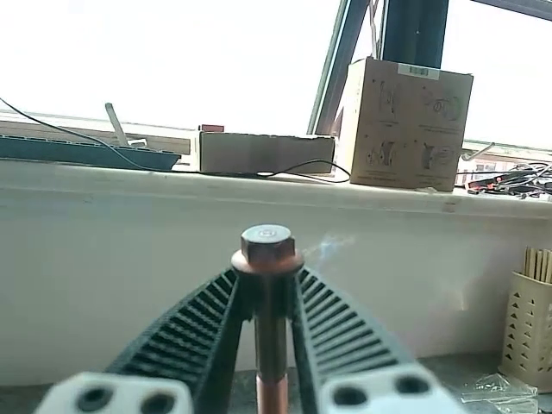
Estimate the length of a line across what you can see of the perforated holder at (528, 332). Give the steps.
Real size ≈ 15.1 cm
Edge pixels: (525, 276), (525, 382)
Apparent size = 382 - 276 = 106 px
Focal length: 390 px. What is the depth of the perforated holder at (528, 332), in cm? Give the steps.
Distance from the camera = focal length × real size / apparent size = 390 × 15.1 / 106 = 55.6 cm
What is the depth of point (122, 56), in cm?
76.5
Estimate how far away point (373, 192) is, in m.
0.54
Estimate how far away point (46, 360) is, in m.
0.47
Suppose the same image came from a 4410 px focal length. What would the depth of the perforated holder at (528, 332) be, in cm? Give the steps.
Distance from the camera = focal length × real size / apparent size = 4410 × 15.1 / 106 = 628.2 cm
